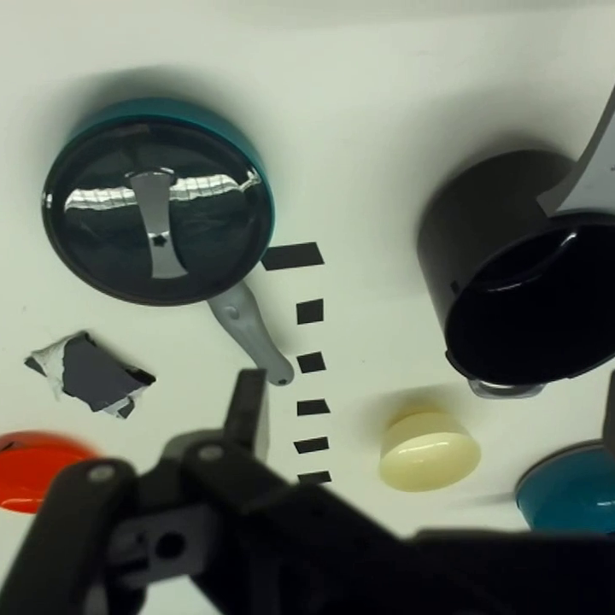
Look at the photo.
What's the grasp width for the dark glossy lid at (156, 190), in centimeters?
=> approximately 11.2 cm
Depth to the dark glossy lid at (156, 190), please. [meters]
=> approximately 0.306 m
